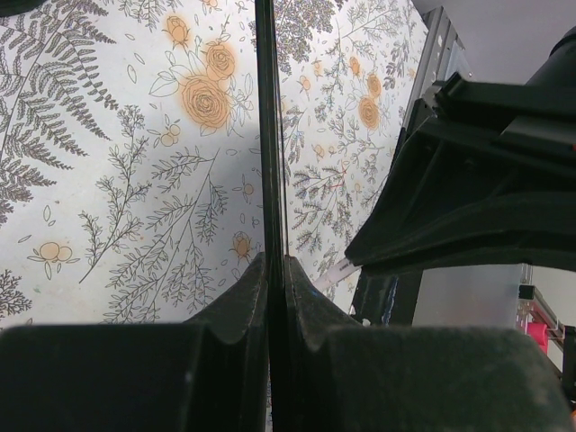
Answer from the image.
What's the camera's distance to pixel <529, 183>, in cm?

13.4 centimeters

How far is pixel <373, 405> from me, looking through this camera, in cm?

3.1 centimeters

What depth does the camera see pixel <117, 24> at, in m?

0.237 meters

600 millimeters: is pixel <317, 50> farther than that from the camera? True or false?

false

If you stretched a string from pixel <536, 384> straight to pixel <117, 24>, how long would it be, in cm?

28.6 centimeters

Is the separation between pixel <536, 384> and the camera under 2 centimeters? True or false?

false

